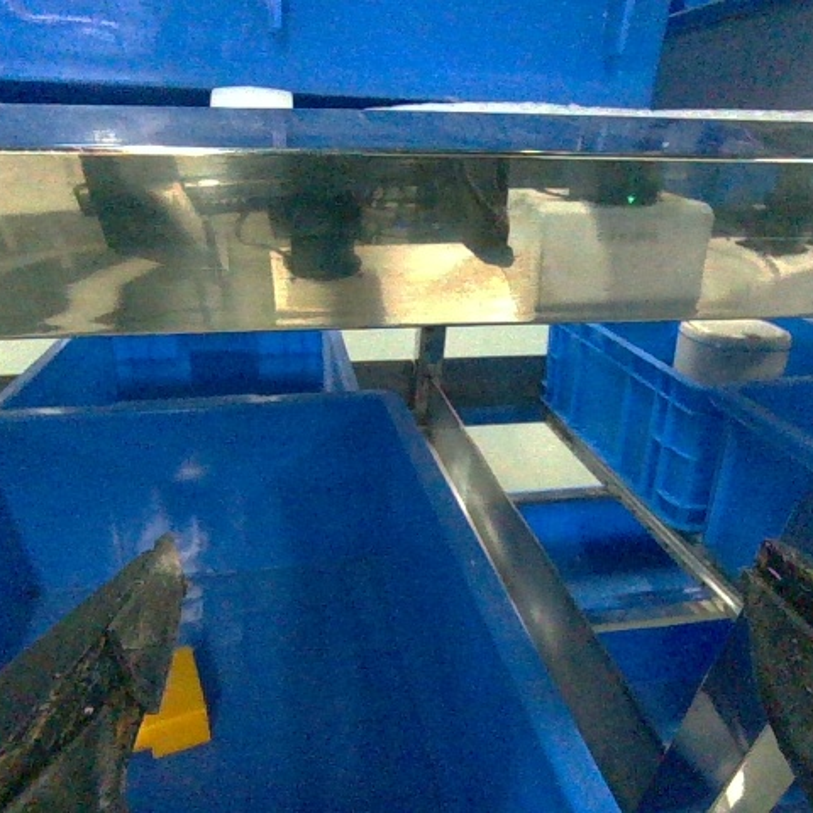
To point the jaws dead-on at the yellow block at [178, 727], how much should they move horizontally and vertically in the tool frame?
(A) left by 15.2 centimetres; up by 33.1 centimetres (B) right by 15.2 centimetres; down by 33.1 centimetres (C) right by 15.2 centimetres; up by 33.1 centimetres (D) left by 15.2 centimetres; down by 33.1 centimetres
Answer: D
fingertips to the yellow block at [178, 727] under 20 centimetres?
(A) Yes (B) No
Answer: B
